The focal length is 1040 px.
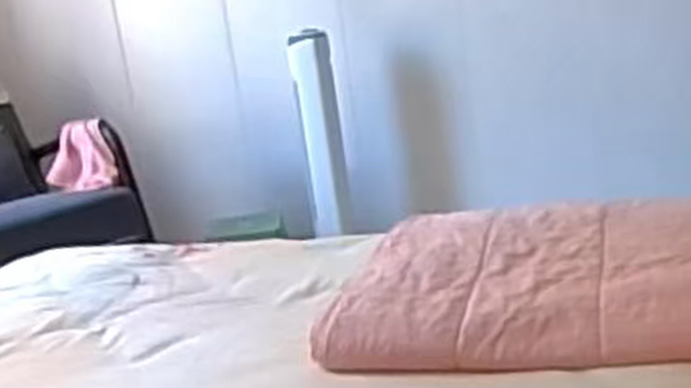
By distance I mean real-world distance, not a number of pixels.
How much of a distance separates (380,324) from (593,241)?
36.1cm

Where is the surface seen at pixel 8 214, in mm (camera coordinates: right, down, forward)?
(-873, 58, 2834)

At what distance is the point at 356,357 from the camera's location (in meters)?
1.281

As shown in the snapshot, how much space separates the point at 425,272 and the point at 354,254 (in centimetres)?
34.4

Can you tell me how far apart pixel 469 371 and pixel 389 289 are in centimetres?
18.2

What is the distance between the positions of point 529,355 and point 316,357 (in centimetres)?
26.7

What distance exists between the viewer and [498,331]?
126.3cm

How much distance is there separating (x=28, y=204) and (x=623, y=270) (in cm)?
191.1

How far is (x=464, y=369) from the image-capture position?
125.3 centimetres

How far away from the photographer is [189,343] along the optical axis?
4.821ft

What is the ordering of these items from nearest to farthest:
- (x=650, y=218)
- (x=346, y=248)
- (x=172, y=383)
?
(x=172, y=383) → (x=650, y=218) → (x=346, y=248)

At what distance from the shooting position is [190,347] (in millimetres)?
1456

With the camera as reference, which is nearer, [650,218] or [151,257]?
[650,218]

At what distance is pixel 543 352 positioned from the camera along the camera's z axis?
1232mm

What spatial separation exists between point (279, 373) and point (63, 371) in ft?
1.010

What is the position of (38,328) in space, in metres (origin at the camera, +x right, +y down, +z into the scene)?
(-0.459, 0.204, 1.619)

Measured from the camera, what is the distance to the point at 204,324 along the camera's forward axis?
1.541 metres

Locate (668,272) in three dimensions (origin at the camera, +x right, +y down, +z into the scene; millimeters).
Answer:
(414, 100, 1295)

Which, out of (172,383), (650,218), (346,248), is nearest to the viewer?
(172,383)

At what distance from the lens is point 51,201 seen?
2823 millimetres

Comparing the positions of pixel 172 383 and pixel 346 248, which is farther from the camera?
pixel 346 248

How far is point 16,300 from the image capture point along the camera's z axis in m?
1.760
